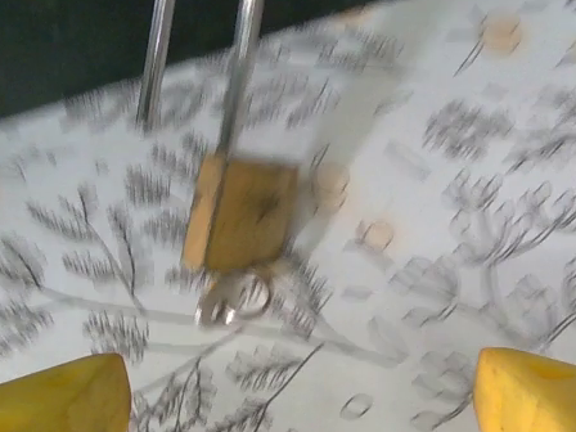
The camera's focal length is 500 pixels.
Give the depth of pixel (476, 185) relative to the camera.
Pixel (476, 185) sits about 13.1cm away.
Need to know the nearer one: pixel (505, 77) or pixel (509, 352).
Should be pixel (509, 352).
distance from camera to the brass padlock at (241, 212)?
11.0cm.
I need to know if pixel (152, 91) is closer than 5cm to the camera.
no
